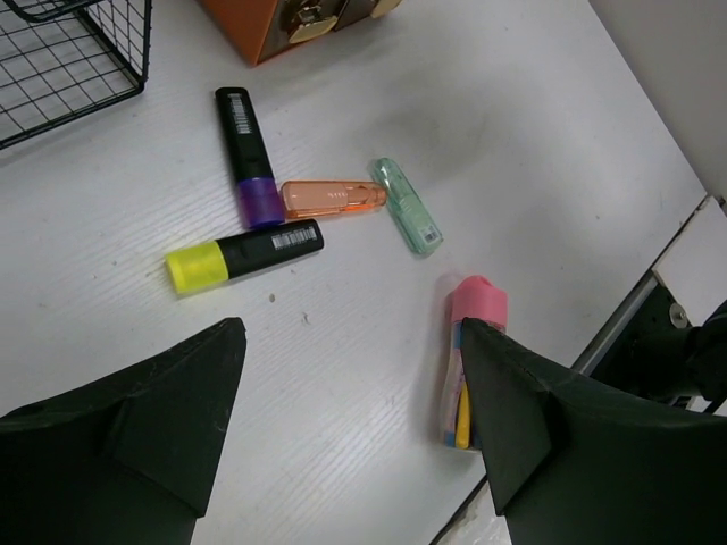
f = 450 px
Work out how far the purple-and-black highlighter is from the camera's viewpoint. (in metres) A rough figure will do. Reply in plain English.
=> I'd estimate 0.31m.
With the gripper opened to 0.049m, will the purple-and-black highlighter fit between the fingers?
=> Yes.
